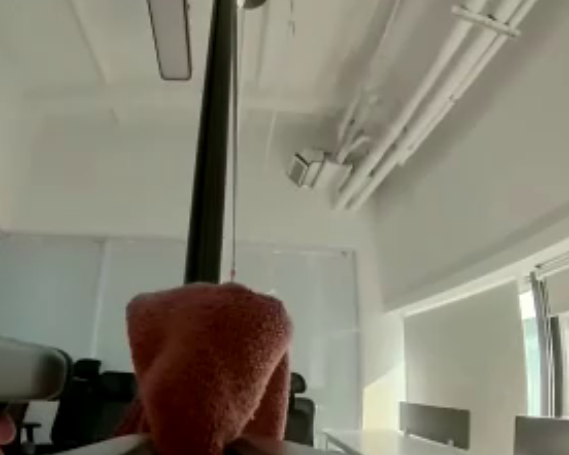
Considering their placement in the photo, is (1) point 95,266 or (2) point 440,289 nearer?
(2) point 440,289

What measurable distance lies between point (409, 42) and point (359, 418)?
10.463ft

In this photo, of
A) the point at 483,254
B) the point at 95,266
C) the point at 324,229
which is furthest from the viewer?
the point at 324,229

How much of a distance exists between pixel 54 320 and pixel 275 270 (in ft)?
6.93

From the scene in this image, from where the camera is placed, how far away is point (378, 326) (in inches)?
112.00

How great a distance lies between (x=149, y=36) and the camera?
7.613ft

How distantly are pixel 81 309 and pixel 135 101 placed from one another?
211.5 centimetres

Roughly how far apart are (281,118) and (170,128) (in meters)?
1.22

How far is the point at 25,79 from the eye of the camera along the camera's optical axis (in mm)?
2352

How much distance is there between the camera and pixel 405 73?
2576mm

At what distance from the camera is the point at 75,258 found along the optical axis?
2487mm

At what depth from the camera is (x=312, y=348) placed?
2.65 meters

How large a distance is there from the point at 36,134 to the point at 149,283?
2.37 m

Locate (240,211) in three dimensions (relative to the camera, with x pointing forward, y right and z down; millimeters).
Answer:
(3029, -421, -166)

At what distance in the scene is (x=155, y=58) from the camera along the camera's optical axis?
8.333 ft

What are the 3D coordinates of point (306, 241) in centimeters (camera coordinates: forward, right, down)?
(305.0, 21.0, 13.5)

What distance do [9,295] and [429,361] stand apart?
12.567 feet

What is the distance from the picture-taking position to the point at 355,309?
2.89m

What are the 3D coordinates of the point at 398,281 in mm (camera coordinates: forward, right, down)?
(2789, 1027, 451)

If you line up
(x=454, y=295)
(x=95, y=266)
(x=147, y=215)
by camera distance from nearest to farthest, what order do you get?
(x=454, y=295) < (x=95, y=266) < (x=147, y=215)

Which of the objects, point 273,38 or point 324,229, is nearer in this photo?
point 273,38

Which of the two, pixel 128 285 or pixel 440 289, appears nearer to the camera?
pixel 440 289

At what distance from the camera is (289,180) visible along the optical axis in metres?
3.31
